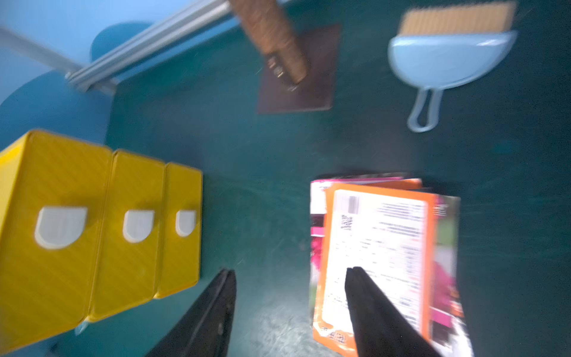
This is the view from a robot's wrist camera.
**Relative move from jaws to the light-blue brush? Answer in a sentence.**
To land the fingertips on the light-blue brush, translate the gripper 0.194 m to the right, 0.093 m up and 0.218 m forward.

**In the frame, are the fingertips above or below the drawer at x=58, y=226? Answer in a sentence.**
In the frame, the fingertips are below the drawer at x=58, y=226.

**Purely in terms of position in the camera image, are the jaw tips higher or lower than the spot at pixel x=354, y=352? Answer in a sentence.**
The jaw tips are higher in the camera image.

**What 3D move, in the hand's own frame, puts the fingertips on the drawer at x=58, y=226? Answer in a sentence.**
The TCP reaches the drawer at x=58, y=226 after a tool-frame translation of 0.225 m to the left, 0.043 m down and 0.087 m forward.

